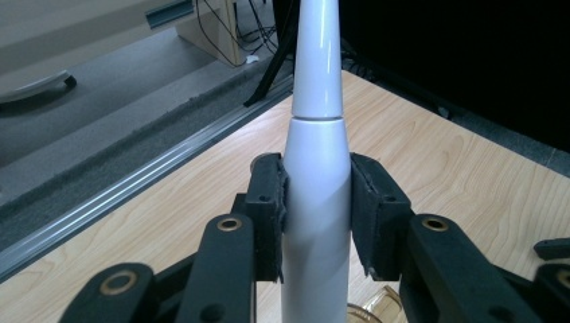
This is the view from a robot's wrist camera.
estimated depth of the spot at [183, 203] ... 35 centimeters.
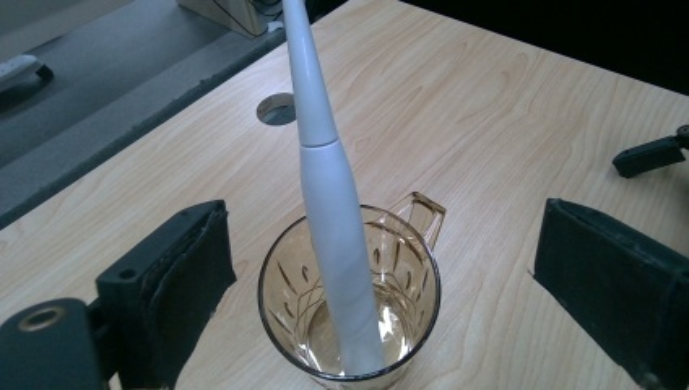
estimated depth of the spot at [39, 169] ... 118 centimeters.
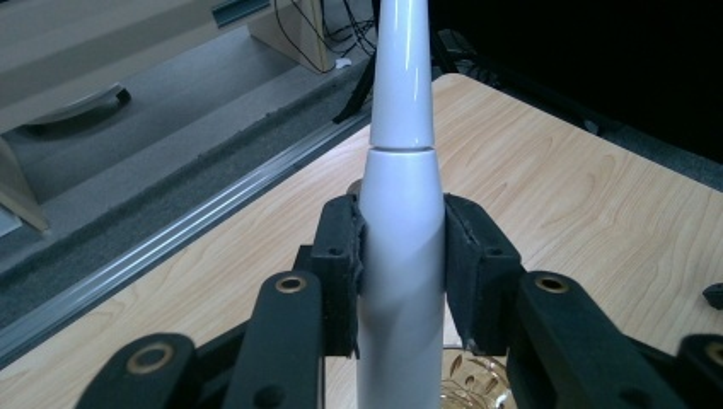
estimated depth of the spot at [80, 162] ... 139 centimeters.
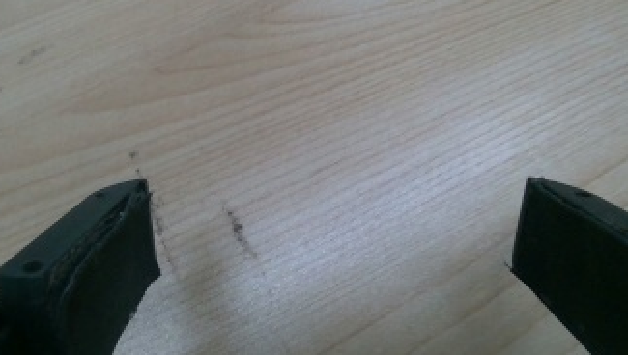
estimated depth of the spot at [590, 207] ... 8 centimeters.
